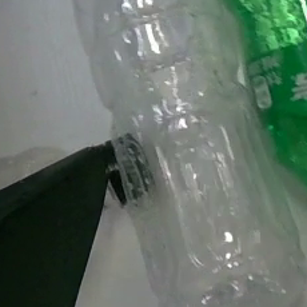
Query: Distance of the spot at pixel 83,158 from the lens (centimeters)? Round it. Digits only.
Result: 14
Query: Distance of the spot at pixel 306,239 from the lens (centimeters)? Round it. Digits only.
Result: 25
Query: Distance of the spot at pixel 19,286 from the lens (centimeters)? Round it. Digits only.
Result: 11
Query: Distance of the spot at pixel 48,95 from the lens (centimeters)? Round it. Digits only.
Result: 28
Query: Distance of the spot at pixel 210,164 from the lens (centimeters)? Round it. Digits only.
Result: 21
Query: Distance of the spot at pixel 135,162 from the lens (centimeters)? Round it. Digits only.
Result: 22
